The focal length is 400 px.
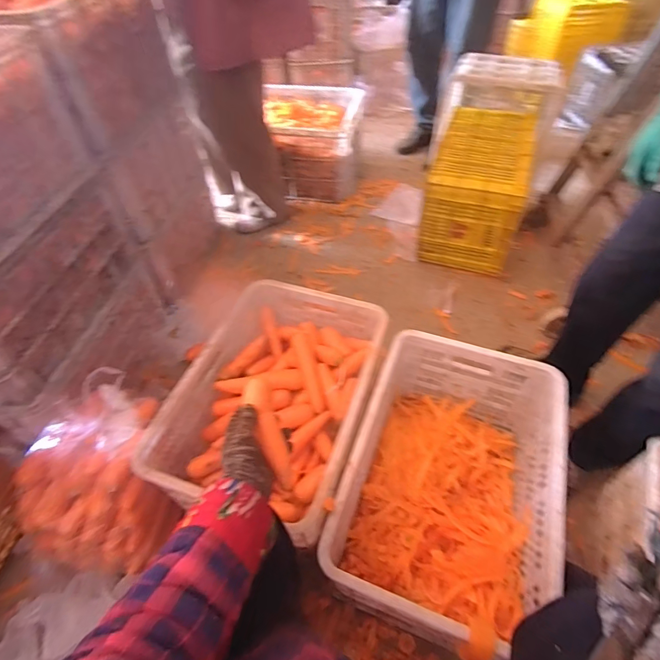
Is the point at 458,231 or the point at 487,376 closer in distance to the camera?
the point at 487,376

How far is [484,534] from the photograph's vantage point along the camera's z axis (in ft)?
2.536

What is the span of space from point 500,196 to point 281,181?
82.9cm

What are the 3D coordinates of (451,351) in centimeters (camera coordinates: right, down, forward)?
(27.8, 4.8, 91.3)

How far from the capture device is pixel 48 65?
2.616 ft

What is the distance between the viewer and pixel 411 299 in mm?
1348

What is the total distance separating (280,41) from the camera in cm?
109.6

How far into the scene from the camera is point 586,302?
0.840m

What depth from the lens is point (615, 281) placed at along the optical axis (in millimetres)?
776

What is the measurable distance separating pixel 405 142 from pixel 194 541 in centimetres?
206.4

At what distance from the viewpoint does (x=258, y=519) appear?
460 mm

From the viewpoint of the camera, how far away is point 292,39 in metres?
1.103

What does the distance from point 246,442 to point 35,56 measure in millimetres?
839

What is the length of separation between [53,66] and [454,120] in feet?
3.840

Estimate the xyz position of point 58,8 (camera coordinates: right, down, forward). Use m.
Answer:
(-0.548, -0.650, 0.817)

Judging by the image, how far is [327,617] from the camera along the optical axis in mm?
795

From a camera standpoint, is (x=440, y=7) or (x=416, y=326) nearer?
(x=416, y=326)

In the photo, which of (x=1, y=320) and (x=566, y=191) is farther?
(x=566, y=191)

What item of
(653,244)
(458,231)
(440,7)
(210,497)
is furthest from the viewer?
(440,7)

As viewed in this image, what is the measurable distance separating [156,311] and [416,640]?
1038mm

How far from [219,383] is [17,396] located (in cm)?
37.8

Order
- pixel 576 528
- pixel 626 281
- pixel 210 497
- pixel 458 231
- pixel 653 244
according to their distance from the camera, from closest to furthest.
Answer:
pixel 210 497 < pixel 653 244 < pixel 626 281 < pixel 576 528 < pixel 458 231

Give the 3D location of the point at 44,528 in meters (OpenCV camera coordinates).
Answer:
(-0.494, 0.344, 0.711)
